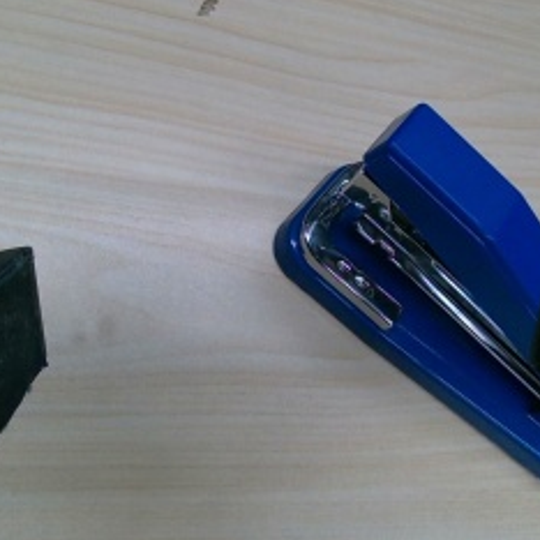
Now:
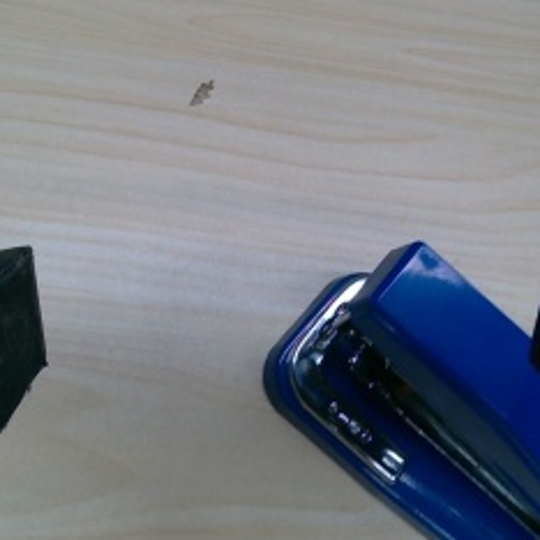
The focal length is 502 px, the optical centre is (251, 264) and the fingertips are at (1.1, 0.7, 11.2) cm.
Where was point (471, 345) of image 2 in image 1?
[466, 184]
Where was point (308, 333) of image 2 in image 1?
[315, 207]
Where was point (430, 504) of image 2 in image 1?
[424, 351]
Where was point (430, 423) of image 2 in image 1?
[428, 273]
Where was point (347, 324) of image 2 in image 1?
[352, 189]
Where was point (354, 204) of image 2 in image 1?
[346, 111]
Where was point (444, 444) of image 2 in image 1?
[439, 292]
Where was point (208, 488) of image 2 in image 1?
[229, 338]
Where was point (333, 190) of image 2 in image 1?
[328, 98]
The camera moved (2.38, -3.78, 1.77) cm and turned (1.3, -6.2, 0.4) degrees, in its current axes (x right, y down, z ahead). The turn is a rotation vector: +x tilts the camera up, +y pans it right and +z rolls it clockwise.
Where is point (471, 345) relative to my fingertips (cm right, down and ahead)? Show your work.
Same point in image 1: (466, 184)
Lens distortion: small
With the camera's turn undone = (466, 184) rotated by (-1.3, 6.2, -0.4) degrees = (532, 190)
Shift in y = 190 - 345 = -155 px
Pixels from centre = 190 - 264 = -74 px
Depth = (focal length * move down - pixels from centre * move ahead) / shift = (502 * (-3.78) - (-74) * 1.77) / (-155) = (-1897.56 - (-130.98)) / (-155) = -1766.58 / (-155) = 11.4 cm
Right of the camera = (x - centre x) * depth / focal length = (471 - 251) * 11.4 / 502 = 5.0 cm
Down from the camera = (y - centre y) * depth / focal length = (345 - 264) * 11.4 / 502 = 1.8 cm
From the fingertips = (right, down, depth) - fingertips = (5.0, 1.8, 11.4) - (1.1, 0.7, 11.2) = (3.9, 1.1, 0.2) cm
If I closed now, would that point be between the fingertips? maybe
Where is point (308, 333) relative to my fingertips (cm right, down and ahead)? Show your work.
Same point in image 1: (315, 207)
Lens distortion: small
With the camera's turn undone = (315, 207) rotated by (-1.3, 6.2, -0.4) degrees = (371, 217)
Shift in y = 217 - 333 = -116 px
Pixels from centre = 217 - 264 = -47 px
Depth = (focal length * move down - pixels from centre * move ahead) / shift = (502 * (-3.78) - (-47) * 1.77) / (-116) = (-1897.56 - (-83.19)) / (-116) = -1814.37 / (-116) = 15.6 cm
Right of the camera = (x - centre x) * depth / focal length = (308 - 251) * 15.6 / 502 = 1.8 cm
Down from the camera = (y - centre y) * depth / focal length = (333 - 264) * 15.6 / 502 = 2.1 cm
From the fingertips = (right, down, depth) - fingertips = (1.8, 2.1, 15.6) - (1.1, 0.7, 11.2) = (0.7, 1.4, 4.4) cm
If I closed now, would that point be between the fingertips? no
